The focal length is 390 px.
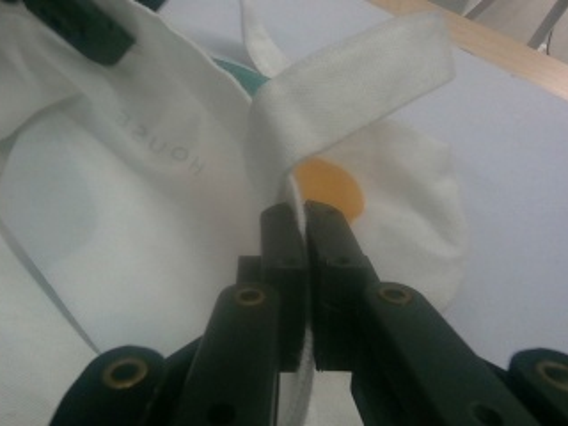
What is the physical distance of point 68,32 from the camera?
0.17 meters

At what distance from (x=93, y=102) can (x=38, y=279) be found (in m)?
0.10

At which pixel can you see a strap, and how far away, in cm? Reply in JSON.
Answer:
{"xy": [350, 77], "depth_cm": 10.8}

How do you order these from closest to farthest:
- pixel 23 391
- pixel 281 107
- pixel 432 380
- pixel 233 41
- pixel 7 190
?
pixel 432 380 → pixel 281 107 → pixel 23 391 → pixel 7 190 → pixel 233 41

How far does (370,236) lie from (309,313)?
11.9cm

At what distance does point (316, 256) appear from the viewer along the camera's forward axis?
0.269 ft

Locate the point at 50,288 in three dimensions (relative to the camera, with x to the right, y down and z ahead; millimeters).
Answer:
(-114, 37, 181)

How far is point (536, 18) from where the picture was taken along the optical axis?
1.74m

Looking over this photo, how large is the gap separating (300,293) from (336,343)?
1.2 cm

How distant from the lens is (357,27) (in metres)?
0.36

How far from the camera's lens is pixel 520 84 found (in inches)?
13.17

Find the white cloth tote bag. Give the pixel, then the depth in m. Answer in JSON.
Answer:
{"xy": [110, 220], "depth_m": 0.187}

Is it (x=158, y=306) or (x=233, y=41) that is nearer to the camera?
(x=158, y=306)

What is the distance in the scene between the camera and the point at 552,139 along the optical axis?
11.72 inches

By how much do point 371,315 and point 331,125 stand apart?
0.200 ft

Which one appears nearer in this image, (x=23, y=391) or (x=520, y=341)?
(x=23, y=391)

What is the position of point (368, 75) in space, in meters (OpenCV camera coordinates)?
(0.023, -0.038, 0.109)

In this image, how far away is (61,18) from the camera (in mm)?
168

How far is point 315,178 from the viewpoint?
0.666 feet
